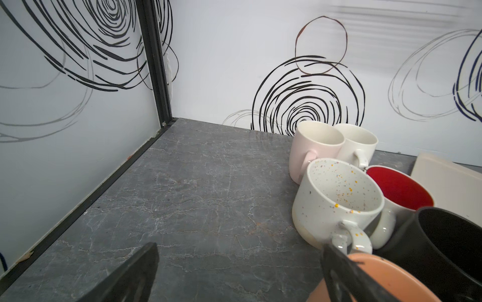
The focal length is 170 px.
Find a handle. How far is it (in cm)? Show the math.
Pixel: (380, 236)
Opposite edges: (375, 248), (392, 211)
Apparent span = √((392 - 375)² + (248 - 211)²) = 41 px
Physical span ≈ 4.9 cm
Depth = focal length × physical span / apparent span = 170 × 4.9 / 41 = 20.3 cm
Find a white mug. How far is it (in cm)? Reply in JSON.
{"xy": [359, 147], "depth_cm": 30.6}
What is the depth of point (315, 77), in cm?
44.9
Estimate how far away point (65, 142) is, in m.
0.277
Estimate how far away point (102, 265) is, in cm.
20.3
